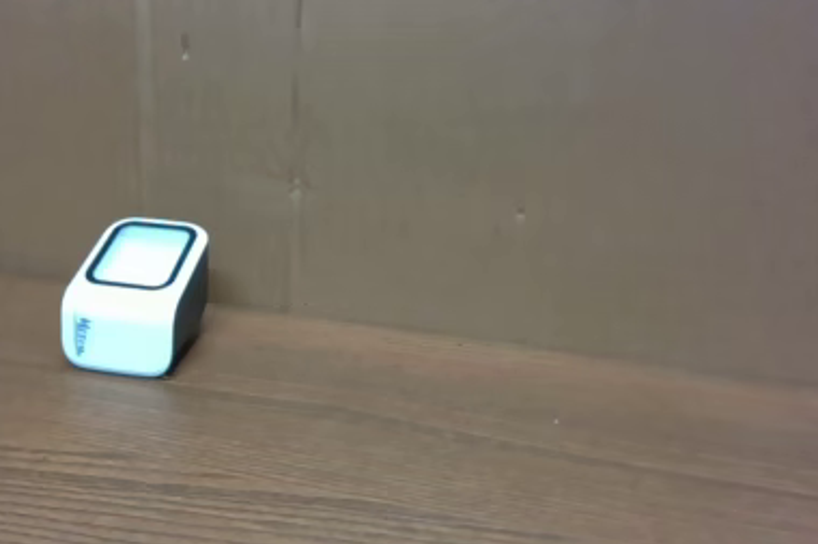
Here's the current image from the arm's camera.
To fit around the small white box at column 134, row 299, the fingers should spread 11 centimeters.
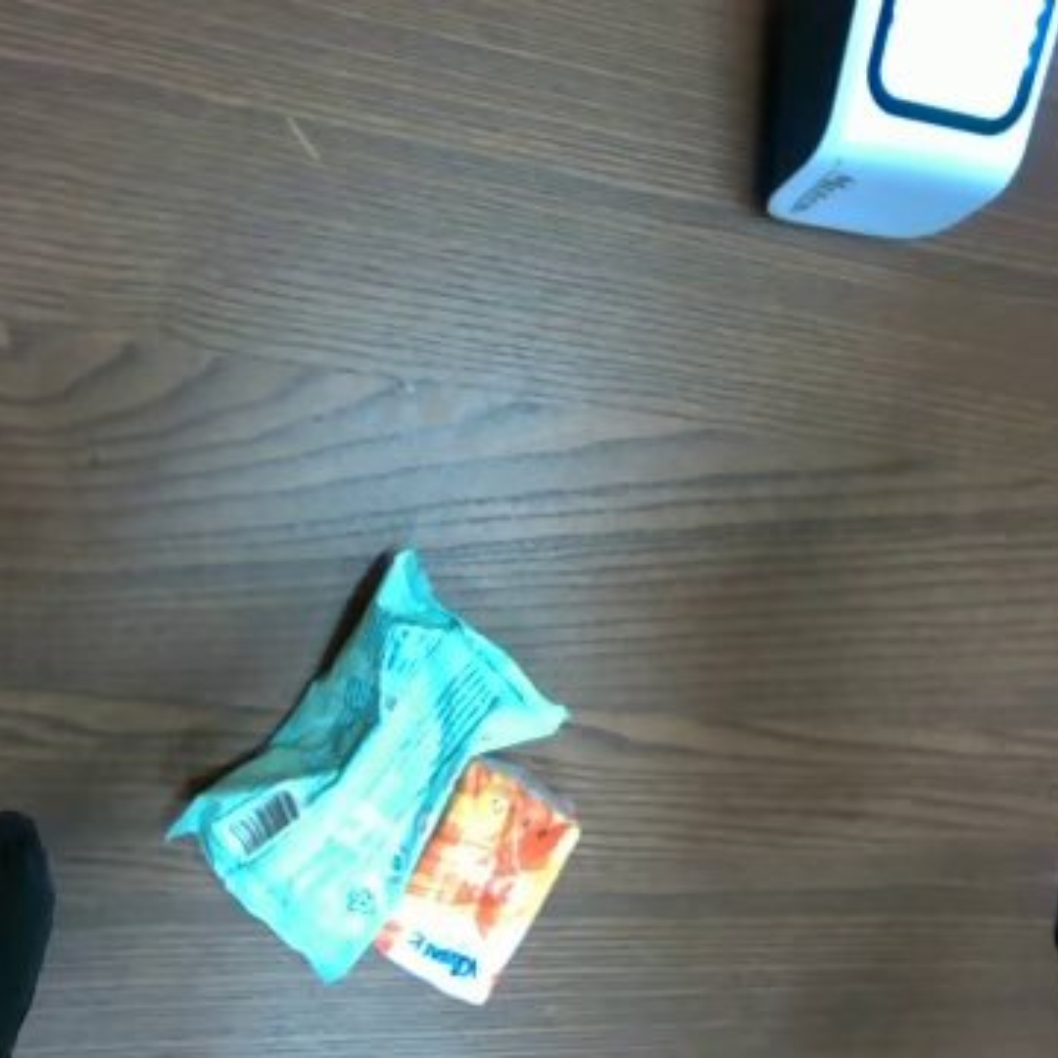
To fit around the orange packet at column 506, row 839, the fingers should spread 5 centimeters.
